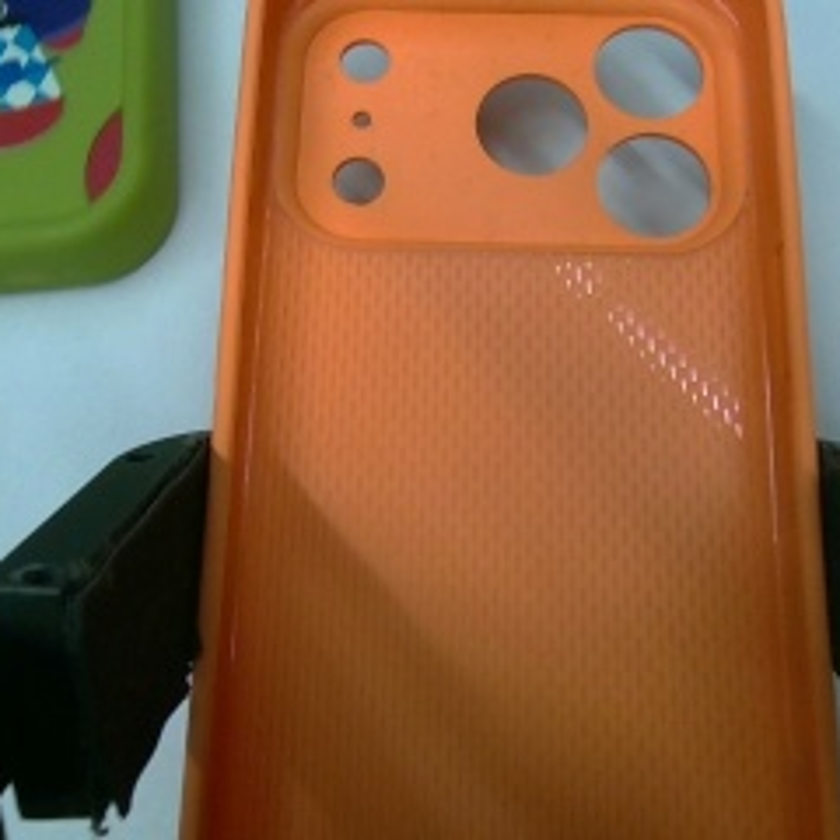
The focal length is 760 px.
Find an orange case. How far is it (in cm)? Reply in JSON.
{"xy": [516, 659], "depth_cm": 8.5}
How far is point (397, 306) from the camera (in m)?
0.095
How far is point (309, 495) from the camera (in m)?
0.090
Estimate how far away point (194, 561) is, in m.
0.082
